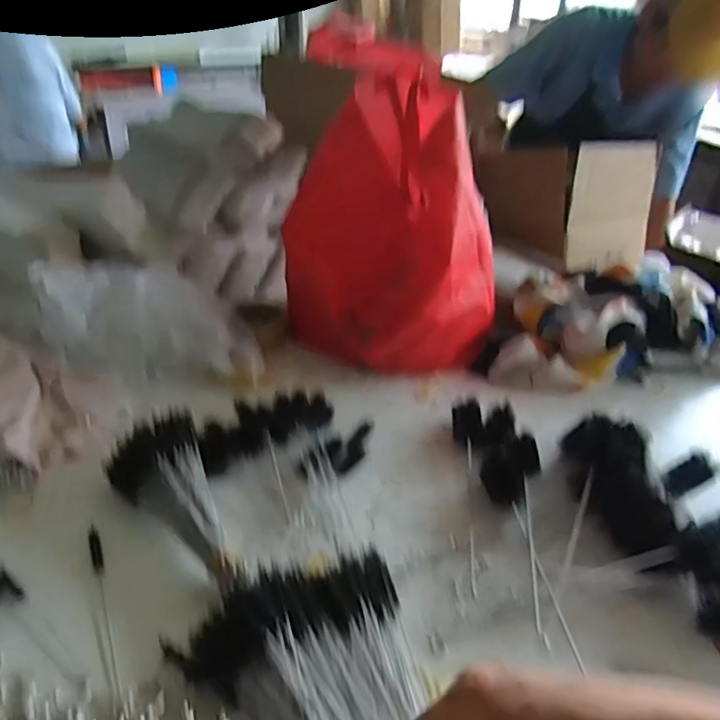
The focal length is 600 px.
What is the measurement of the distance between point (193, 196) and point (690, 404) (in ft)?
2.456

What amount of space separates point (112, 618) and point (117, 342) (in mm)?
319

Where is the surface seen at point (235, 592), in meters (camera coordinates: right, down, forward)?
(-0.099, 0.185, 0.478)

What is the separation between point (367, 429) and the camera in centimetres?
67.6

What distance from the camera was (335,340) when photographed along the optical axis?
0.784 meters

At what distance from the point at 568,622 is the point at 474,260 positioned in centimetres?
43.2

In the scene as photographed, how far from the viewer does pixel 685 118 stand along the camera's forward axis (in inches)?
53.93

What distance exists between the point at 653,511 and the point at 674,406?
0.849ft

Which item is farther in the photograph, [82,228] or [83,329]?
[82,228]

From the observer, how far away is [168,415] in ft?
2.010

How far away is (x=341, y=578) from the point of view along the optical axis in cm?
49.2

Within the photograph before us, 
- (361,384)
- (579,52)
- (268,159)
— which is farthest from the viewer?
(579,52)

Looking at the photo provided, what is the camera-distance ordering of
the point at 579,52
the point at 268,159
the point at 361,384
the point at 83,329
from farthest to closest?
the point at 579,52 → the point at 268,159 → the point at 361,384 → the point at 83,329

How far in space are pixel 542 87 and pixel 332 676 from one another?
1.458 m

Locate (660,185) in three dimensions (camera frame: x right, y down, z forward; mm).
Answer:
(750, -436, 1498)

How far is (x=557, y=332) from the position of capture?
82.9cm

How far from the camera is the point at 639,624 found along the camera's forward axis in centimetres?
48.5

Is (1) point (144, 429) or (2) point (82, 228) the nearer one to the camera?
(1) point (144, 429)

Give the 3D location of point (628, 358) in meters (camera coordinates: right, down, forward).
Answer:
(0.356, -0.003, 0.796)

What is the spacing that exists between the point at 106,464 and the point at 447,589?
345mm

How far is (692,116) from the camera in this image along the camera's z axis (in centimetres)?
138.2

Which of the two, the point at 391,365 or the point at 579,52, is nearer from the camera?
the point at 391,365

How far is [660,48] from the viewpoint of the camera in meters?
1.220
